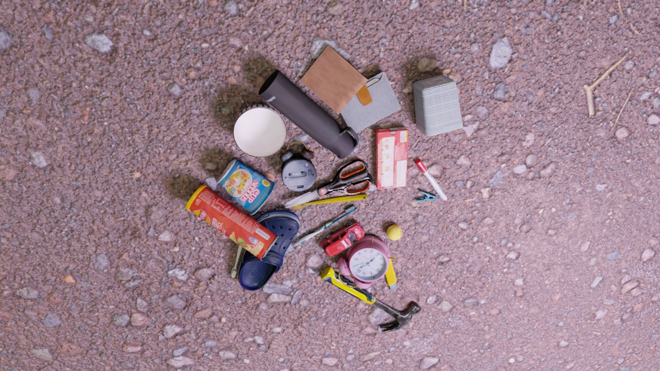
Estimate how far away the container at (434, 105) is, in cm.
107.6
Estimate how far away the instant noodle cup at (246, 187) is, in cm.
109.5
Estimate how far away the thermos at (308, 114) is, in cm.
104.7
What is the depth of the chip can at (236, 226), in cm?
110.0
